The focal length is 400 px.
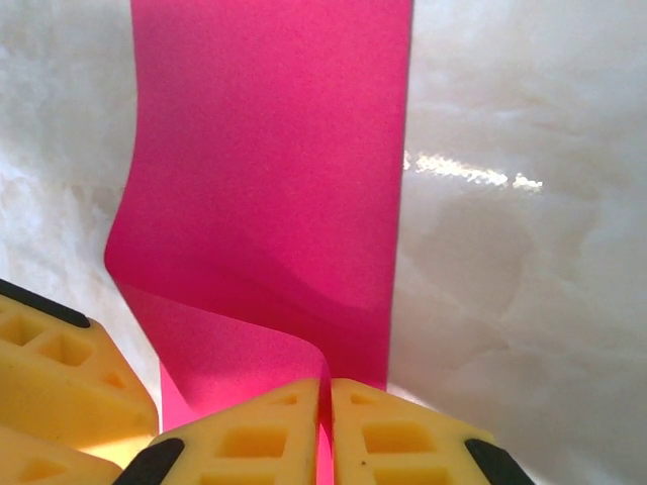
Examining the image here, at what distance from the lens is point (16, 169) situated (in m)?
0.19

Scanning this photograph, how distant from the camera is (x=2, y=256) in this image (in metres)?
0.21

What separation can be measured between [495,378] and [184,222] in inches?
3.94

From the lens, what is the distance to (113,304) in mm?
162

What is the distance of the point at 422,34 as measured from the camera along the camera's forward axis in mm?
80

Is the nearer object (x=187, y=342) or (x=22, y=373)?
(x=22, y=373)

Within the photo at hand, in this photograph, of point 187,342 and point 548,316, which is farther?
point 187,342

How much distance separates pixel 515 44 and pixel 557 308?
5.0cm

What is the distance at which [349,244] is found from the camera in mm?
98

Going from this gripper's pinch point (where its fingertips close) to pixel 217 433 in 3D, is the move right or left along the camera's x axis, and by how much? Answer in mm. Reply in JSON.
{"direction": "left", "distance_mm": 18}

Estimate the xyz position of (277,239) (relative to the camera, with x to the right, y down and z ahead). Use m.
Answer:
(-0.013, -0.002, 0.110)

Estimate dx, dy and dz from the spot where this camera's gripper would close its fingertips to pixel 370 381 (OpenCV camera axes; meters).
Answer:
(0.011, -0.001, 0.008)

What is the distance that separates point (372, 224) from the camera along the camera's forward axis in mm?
93

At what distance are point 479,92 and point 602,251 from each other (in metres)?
0.04

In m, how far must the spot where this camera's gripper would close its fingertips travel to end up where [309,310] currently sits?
0.02

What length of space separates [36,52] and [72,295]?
4.05 inches

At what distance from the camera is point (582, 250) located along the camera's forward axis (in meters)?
0.07

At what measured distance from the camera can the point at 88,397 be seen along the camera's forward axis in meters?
0.09

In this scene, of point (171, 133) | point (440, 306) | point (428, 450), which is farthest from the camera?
point (171, 133)

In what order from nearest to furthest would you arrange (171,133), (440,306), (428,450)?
(428,450), (440,306), (171,133)

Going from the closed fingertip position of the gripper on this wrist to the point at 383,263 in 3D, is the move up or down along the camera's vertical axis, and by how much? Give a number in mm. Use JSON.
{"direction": "up", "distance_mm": 31}

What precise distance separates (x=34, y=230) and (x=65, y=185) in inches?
1.67

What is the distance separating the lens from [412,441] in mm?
71

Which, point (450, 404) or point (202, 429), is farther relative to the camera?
point (450, 404)

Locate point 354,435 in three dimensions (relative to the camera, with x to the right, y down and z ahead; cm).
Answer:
(0.5, 3.1, 6.5)

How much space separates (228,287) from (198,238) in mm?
19

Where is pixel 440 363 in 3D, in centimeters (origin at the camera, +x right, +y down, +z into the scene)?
(2.7, 2.7, 9.1)
